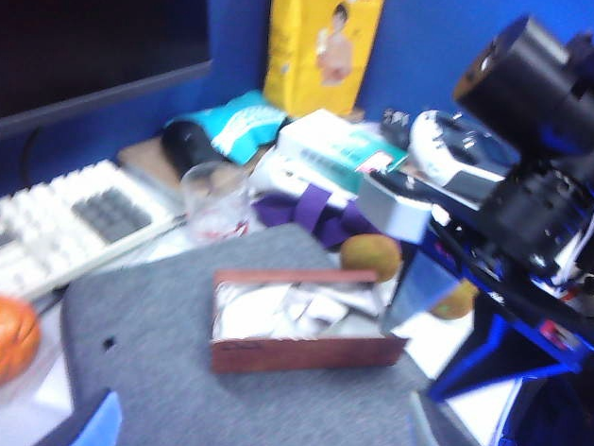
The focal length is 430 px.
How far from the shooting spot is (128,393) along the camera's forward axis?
345 mm

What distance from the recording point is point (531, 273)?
24.6 cm

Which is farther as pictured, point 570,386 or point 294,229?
point 570,386

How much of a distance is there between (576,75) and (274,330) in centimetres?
29.4

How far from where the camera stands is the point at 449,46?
691 millimetres

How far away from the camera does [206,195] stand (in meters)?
0.54

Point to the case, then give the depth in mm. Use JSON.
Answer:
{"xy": [305, 322], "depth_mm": 400}

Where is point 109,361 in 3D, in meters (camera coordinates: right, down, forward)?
(-0.157, 0.116, 0.364)

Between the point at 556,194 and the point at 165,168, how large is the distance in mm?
508

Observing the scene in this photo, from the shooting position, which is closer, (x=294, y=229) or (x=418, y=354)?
(x=418, y=354)

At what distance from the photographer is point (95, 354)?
367mm

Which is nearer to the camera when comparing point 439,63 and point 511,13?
point 511,13

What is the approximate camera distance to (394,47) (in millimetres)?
748

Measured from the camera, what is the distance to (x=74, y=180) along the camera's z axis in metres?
0.53

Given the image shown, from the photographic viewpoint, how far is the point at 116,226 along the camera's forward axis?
1.609 ft

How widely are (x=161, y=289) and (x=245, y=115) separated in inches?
13.66

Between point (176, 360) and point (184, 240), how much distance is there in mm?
181

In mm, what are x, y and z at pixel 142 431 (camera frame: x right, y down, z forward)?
(-116, 156, 324)
